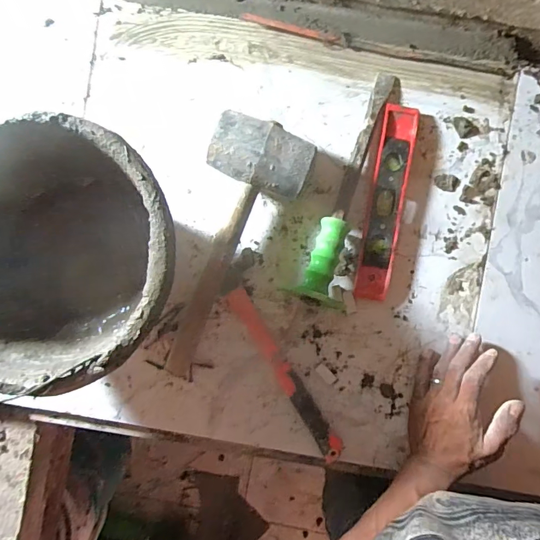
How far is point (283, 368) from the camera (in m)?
0.482
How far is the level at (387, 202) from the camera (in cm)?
49.1
